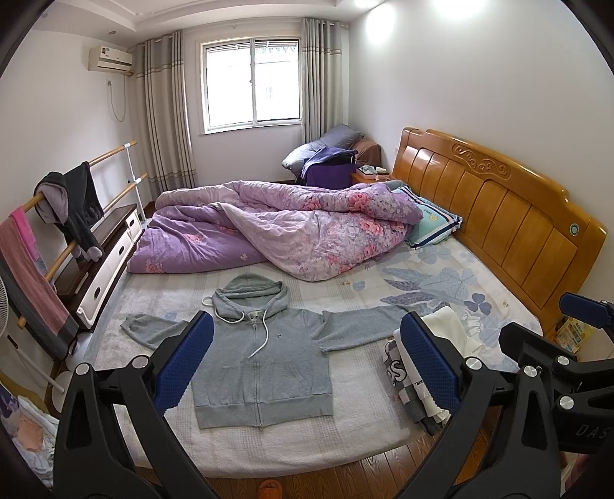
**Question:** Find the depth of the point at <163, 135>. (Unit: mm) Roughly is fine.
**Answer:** That's 2584 millimetres.

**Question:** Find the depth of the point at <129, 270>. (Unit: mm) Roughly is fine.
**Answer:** That's 1016 millimetres.

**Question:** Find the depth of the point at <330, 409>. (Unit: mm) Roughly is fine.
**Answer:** That's 569 millimetres.

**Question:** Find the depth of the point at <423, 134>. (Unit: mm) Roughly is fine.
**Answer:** That's 1542 millimetres.

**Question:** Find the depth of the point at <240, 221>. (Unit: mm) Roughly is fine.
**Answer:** That's 1175 millimetres.

